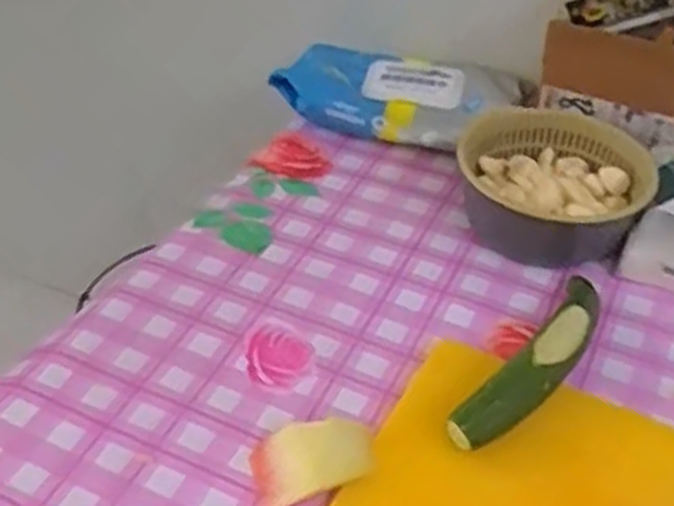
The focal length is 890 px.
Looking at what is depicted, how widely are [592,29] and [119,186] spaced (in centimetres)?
105.6

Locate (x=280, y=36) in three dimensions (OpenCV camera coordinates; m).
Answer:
(-0.100, -0.385, 1.579)

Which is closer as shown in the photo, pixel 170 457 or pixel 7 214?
pixel 170 457

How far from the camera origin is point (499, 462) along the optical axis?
1.880 feet

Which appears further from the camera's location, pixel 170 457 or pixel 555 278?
pixel 555 278

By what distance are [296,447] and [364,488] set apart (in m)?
0.053

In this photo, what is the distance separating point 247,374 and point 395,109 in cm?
34.7

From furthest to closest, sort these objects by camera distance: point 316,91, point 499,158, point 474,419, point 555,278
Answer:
point 316,91 → point 499,158 → point 555,278 → point 474,419

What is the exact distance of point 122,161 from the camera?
62.44 inches

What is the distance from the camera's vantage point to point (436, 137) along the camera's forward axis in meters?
0.849

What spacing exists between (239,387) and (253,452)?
0.062 m

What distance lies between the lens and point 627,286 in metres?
0.728

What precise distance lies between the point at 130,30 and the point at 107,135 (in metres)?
0.200

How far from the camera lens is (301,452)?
0.575 metres

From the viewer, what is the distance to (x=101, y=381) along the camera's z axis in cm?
63.3

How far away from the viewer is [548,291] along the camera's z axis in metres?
0.718

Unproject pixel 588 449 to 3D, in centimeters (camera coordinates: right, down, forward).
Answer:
(16.4, 12.8, 58.6)

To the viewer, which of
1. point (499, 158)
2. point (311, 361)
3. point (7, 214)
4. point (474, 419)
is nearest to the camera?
point (474, 419)

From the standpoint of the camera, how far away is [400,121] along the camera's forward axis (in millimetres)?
852

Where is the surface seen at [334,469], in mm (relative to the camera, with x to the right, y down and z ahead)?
(-2, 137, 563)

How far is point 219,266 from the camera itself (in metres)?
0.732

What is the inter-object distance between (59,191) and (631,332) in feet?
3.686

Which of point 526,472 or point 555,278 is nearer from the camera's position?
point 526,472
